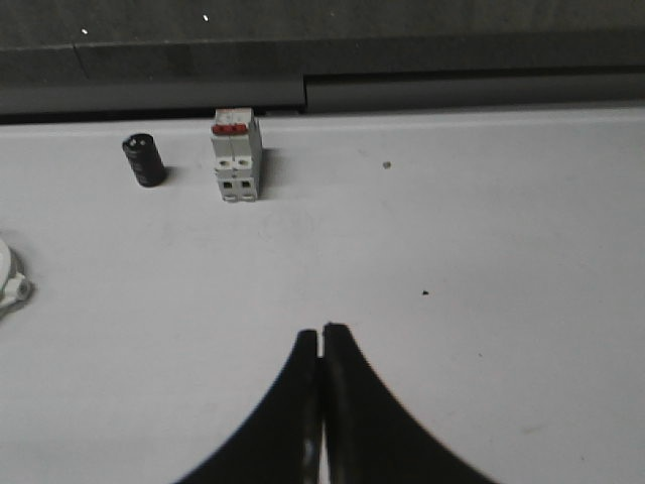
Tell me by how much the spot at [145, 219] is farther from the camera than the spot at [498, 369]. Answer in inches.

4.6 in

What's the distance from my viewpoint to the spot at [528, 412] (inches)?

13.3 in

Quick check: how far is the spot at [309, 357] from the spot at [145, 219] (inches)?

16.3 in

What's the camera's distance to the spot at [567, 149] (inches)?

20.4 in

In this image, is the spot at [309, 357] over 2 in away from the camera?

yes

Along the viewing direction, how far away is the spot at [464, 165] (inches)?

20.0 in

